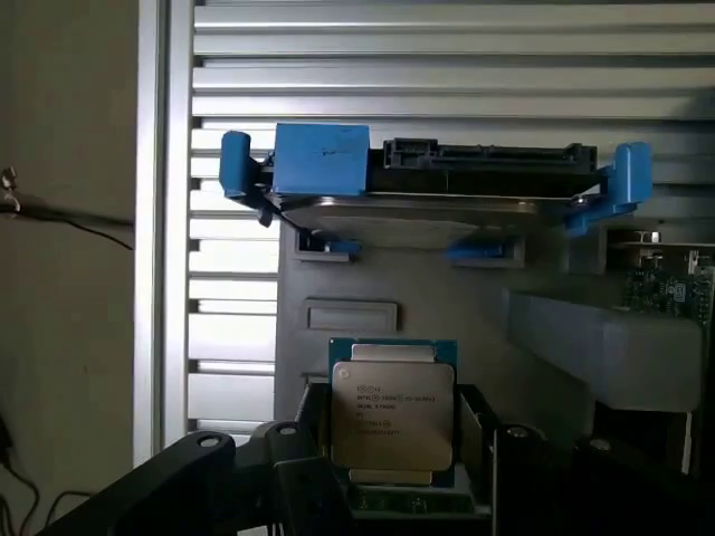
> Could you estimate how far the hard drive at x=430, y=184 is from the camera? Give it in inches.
About 4.9 inches.
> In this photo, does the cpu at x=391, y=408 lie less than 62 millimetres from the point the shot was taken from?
no
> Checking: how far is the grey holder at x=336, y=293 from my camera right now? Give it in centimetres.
Maybe 27.4 centimetres.
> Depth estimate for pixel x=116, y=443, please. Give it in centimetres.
Depth: 115.4 centimetres.
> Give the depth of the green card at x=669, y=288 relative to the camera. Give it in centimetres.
The camera is 20.8 centimetres from the green card at x=669, y=288.
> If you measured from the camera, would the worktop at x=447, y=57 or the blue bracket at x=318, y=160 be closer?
Should be the blue bracket.
